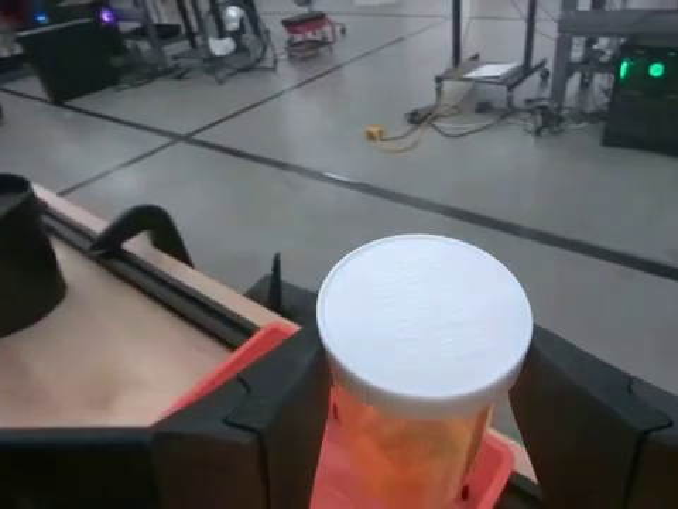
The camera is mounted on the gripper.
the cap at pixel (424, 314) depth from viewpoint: 0.3ft.
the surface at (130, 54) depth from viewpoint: 13.7ft.
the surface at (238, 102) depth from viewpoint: 11.5ft.
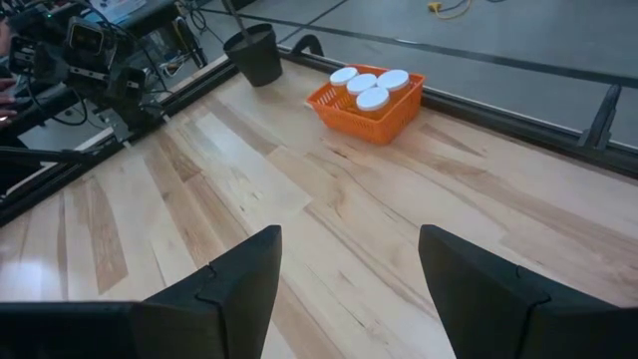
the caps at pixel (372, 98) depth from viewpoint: 1.4ft.
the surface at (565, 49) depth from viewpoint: 5.8ft.
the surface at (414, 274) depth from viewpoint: 1.1ft.
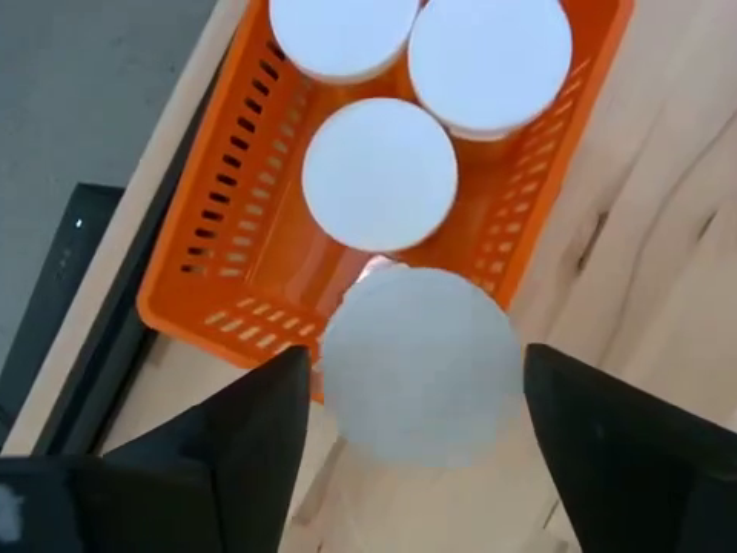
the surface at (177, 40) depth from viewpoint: 3.6ft.
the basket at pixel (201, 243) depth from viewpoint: 0.6ft.
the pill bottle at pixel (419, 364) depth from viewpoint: 0.3ft.
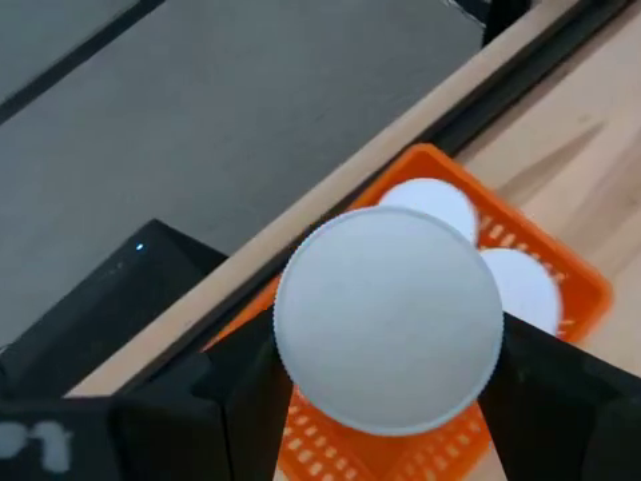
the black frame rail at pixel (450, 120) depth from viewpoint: 0.8ft.
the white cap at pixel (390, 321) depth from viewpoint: 0.3ft.
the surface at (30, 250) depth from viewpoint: 4.2ft.
